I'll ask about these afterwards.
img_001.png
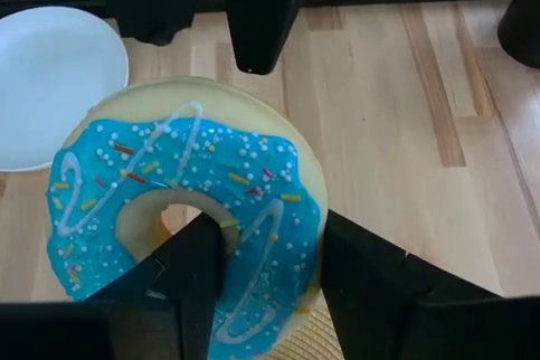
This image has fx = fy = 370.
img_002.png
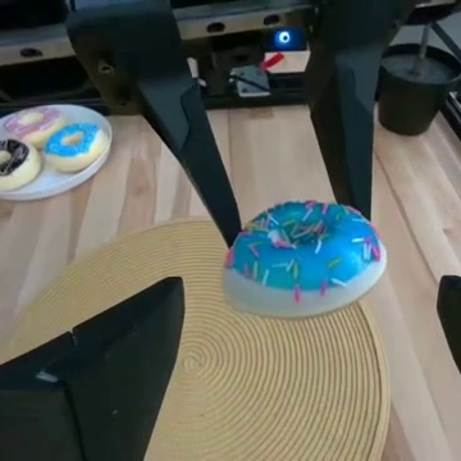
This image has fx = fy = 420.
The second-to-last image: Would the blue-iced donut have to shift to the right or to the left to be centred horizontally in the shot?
Right.
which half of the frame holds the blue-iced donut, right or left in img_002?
Right.
